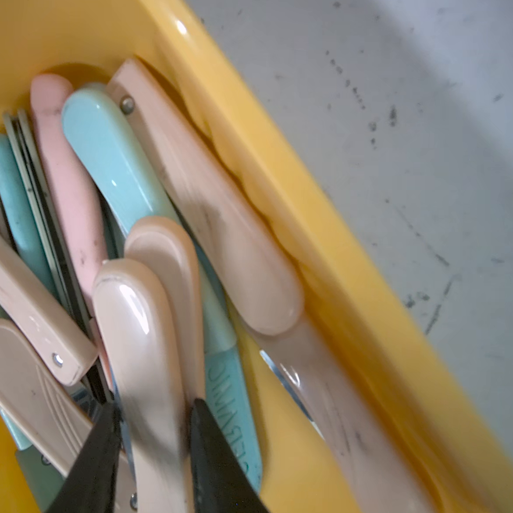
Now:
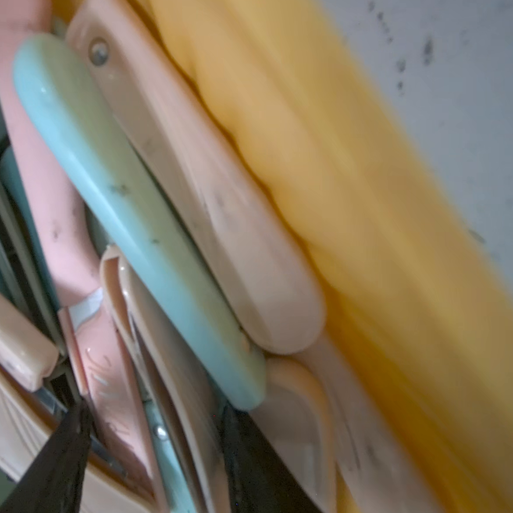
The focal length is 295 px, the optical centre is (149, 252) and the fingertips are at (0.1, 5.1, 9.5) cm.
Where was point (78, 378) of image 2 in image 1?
[106, 373]
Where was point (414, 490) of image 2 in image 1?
[399, 473]
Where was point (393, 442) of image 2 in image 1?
[378, 428]
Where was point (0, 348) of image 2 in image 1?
[49, 341]
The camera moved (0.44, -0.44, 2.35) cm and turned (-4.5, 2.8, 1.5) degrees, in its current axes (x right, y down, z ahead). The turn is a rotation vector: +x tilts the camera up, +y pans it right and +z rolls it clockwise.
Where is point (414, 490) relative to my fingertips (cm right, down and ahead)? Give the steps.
Same point in image 1: (399, 473)
Lens distortion: small
With the camera's turn undone = (399, 473) rotated by (4.5, -2.8, -1.5) degrees = (368, 426)
Disparity in y = 426 - 490 = -64 px
Pixels from centre = 426 - 252 = 174 px
Depth = (focal length * move down - pixels from centre * move ahead) / disparity = (295 * (-0.44) - 174 * 2.35) / (-64) = (-129.8 - 408.9) / (-64) = -538.7 / (-64) = 8.4 cm
Right of the camera ≈ 7.6 cm
Down from the camera ≈ 6.4 cm
Offset = (right, down, depth) - fingertips = (7.6, 6.4, 8.4) - (0.1, 5.1, 9.5) = (7.5, 1.3, -1.1) cm
Between the fingers? no
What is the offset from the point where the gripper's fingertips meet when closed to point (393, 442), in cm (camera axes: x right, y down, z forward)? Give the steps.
Same point in image 1: (378, 428)
Lens distortion: small
With the camera's turn undone = (378, 428) rotated by (4.5, -2.8, -1.5) degrees = (351, 387)
Disparity in y = 387 - 442 = -55 px
Pixels from centre = 387 - 252 = 135 px
Depth = (focal length * move down - pixels from centre * move ahead) / disparity = (295 * (-0.44) - 135 * 2.35) / (-55) = (-129.8 - 317.25) / (-55) = -447.05 / (-55) = 8.1 cm
Right of the camera ≈ 6.7 cm
Down from the camera ≈ 4.9 cm
Offset = (right, down, depth) - fingertips = (6.7, 4.9, 8.1) - (0.1, 5.1, 9.5) = (6.6, -0.2, -1.4) cm
Between the fingers? no
